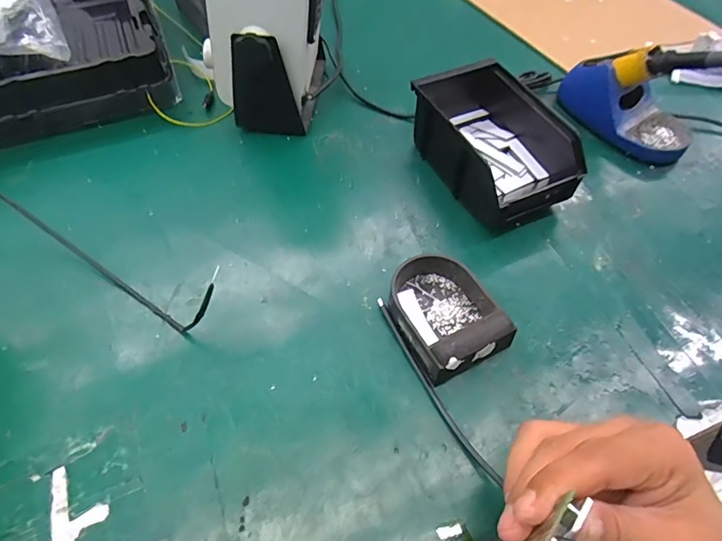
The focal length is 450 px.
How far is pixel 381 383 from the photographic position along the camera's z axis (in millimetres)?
363

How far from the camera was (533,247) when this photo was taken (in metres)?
0.441

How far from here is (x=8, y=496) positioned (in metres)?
0.315

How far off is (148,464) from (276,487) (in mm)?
97

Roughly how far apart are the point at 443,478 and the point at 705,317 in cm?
27.8

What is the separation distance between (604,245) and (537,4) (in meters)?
0.449

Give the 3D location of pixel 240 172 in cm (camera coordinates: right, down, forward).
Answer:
(-13.1, -10.7, 49.3)

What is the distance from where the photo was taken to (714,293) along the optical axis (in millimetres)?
414

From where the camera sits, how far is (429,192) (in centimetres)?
48.1

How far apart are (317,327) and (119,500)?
18.8cm

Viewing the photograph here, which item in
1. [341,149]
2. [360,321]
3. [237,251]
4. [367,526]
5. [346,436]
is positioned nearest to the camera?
[367,526]

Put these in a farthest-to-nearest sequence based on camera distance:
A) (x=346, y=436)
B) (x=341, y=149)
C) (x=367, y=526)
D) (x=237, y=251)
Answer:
1. (x=341, y=149)
2. (x=237, y=251)
3. (x=346, y=436)
4. (x=367, y=526)

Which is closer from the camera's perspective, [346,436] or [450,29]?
[346,436]

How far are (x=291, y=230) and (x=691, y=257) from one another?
39.0 cm

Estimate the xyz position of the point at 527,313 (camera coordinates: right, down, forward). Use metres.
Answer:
(0.146, 0.038, 0.399)

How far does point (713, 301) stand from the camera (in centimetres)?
40.9

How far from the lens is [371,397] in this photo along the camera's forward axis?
0.356 m

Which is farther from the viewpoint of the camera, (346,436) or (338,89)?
(338,89)

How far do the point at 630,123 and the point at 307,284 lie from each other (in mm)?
405

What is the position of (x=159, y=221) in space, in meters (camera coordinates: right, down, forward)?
(-0.203, -0.050, 0.458)

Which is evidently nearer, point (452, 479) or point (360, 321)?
point (452, 479)

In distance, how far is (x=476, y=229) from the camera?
45.4 centimetres

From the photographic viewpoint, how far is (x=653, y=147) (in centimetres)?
50.0
